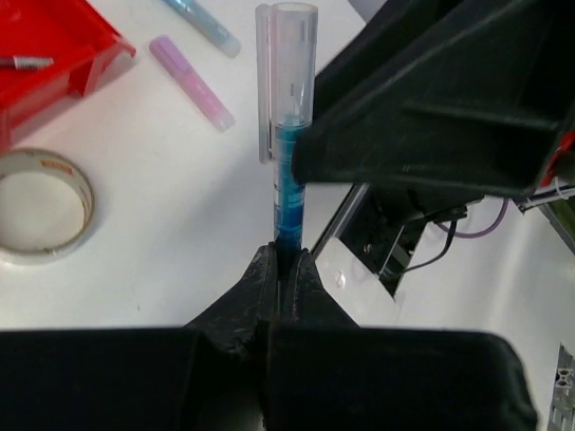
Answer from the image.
- distance between the spot at pixel (567, 266) and the spot at pixel (38, 30) (cm): 94.9
- camera depth of the spot at pixel (38, 30) (cm): 38.5
- depth reading for the spot at pixel (63, 184) (cm): 36.7
- the spot at pixel (359, 165) z-depth (cm): 11.8
- foreground pick, the spot at pixel (567, 266) vs the spot at pixel (480, 126): spot at pixel (480, 126)
- estimated depth of the spot at pixel (515, 289) (cm): 69.8
